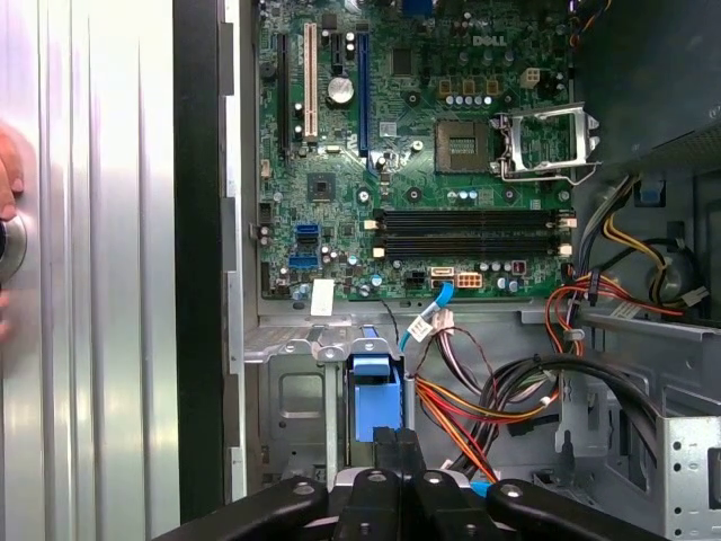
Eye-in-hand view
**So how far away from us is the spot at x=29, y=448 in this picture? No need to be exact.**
approximately 0.35 m

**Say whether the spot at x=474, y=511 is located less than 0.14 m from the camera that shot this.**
yes

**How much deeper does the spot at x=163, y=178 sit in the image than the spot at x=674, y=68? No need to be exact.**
approximately 0.11 m

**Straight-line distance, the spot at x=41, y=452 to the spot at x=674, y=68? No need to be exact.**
approximately 0.51 m

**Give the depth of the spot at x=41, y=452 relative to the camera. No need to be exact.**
approximately 0.35 m

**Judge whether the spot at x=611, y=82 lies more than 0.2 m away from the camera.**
yes

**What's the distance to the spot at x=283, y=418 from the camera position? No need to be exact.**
approximately 0.36 m

